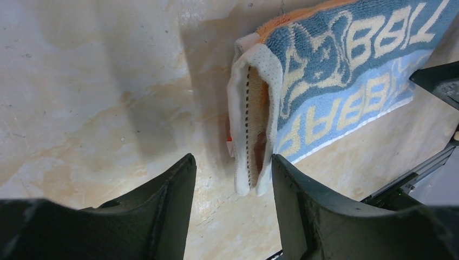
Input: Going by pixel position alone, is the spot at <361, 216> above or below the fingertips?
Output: In the photo, the spot at <361, 216> is below the fingertips.
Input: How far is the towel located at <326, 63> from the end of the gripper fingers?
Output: About 3.7 in from the towel located at <326, 63>.
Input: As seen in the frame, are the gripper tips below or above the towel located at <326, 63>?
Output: In the frame, the gripper tips are below the towel located at <326, 63>.
